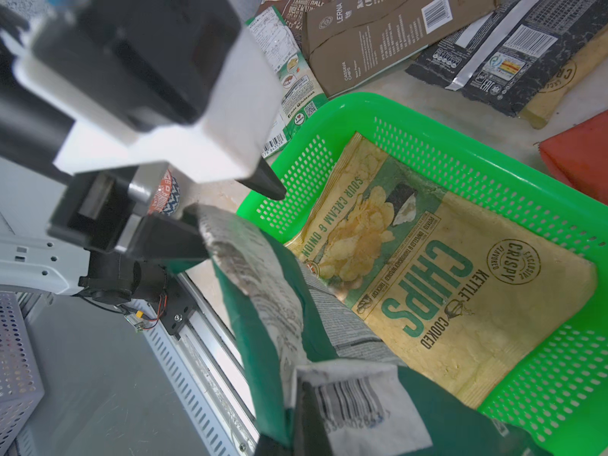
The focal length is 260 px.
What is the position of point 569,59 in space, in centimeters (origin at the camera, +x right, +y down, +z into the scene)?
(29.0, -17.2, 30.4)

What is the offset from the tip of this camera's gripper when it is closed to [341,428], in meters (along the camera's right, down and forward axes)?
(0.016, 0.007, -0.010)

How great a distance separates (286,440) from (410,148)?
0.318 meters

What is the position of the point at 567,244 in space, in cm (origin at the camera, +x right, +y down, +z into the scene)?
(24.0, 1.5, 24.4)

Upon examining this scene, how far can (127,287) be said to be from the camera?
0.386 meters

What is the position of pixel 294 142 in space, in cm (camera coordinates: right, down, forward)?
(-1.3, -10.4, 34.4)

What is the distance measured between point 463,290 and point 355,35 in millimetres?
399

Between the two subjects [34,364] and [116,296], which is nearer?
[116,296]

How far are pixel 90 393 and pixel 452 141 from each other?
0.714 meters

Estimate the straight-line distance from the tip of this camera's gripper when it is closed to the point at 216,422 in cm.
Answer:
38.0

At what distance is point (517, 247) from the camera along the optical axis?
0.265 meters

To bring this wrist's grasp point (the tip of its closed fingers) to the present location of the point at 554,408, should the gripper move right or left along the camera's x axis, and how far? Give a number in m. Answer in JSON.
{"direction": "right", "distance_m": 0.207}

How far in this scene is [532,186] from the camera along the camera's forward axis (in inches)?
9.35

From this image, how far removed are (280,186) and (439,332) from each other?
252 millimetres

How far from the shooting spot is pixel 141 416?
41.6 cm

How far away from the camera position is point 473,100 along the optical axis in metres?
0.369

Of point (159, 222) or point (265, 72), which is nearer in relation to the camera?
point (265, 72)

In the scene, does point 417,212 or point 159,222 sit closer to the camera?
point 159,222

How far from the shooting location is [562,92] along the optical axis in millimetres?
310

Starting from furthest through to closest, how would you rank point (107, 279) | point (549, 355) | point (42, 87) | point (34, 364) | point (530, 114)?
1. point (34, 364)
2. point (107, 279)
3. point (530, 114)
4. point (549, 355)
5. point (42, 87)

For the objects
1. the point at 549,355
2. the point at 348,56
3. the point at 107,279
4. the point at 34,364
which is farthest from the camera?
the point at 34,364

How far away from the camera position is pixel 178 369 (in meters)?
0.418

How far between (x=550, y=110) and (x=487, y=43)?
0.110 meters

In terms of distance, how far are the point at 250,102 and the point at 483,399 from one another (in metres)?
0.350

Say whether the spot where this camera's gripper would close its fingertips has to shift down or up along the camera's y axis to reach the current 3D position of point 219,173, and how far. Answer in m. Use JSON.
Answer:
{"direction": "up", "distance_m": 0.071}

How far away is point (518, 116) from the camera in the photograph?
1.098 feet

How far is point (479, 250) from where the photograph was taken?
292mm
